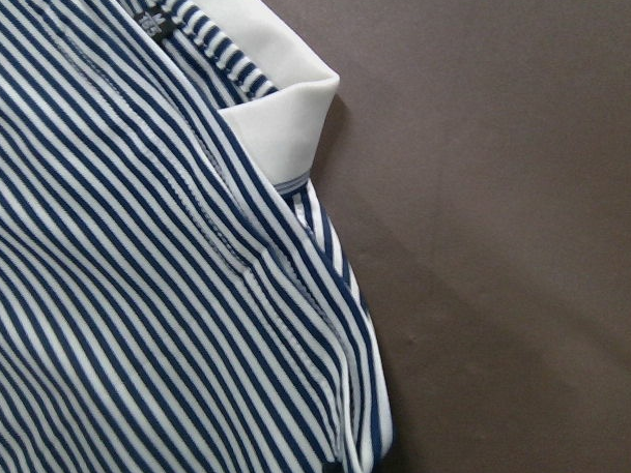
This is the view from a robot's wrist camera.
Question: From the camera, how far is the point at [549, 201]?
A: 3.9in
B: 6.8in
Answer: B

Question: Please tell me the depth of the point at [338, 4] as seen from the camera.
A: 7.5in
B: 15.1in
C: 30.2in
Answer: A

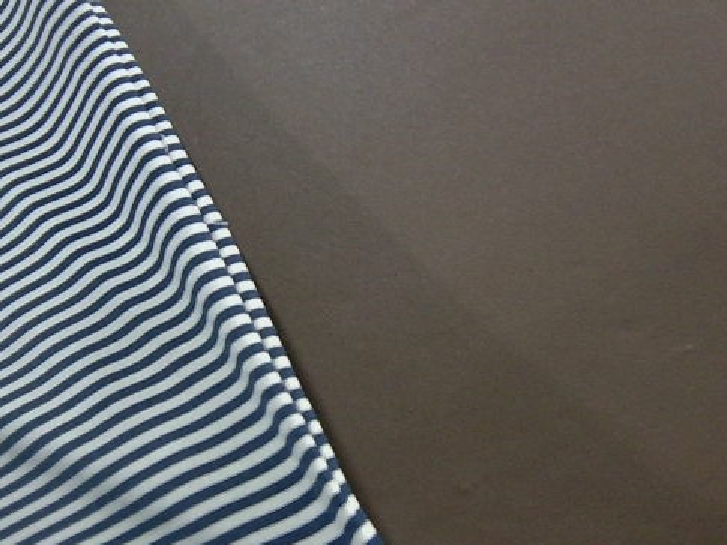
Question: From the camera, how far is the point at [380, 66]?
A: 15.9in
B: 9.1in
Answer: B

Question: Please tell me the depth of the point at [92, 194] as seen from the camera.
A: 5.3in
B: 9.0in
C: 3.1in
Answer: B

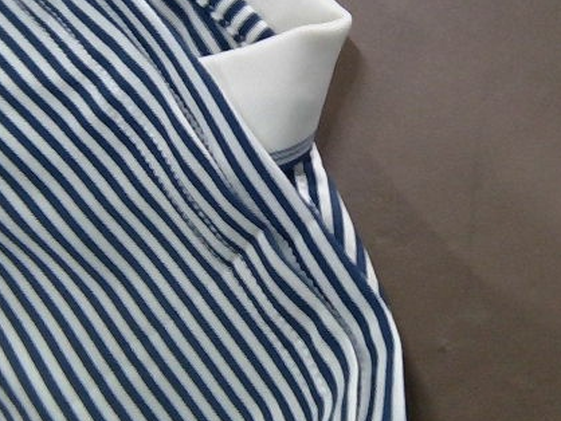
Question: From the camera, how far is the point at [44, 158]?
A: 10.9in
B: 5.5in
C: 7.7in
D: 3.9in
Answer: C

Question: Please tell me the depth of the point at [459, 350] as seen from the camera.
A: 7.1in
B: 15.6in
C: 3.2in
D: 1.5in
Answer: A

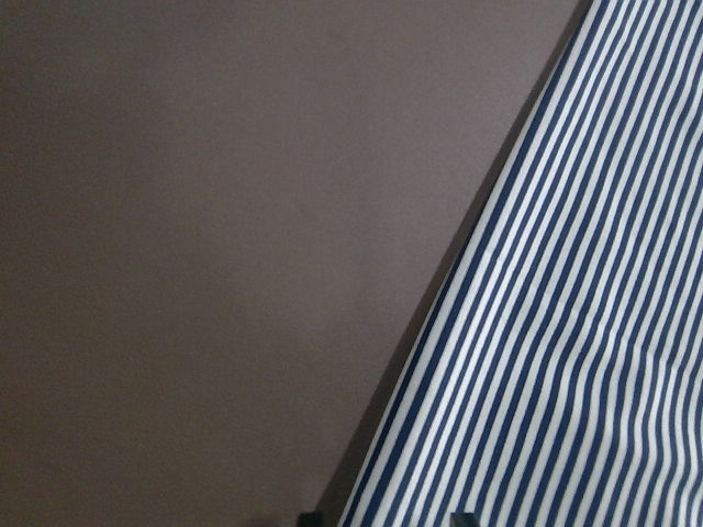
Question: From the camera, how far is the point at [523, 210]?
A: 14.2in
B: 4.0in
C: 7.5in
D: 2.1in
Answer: C

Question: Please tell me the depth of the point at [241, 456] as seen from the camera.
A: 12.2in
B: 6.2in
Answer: B

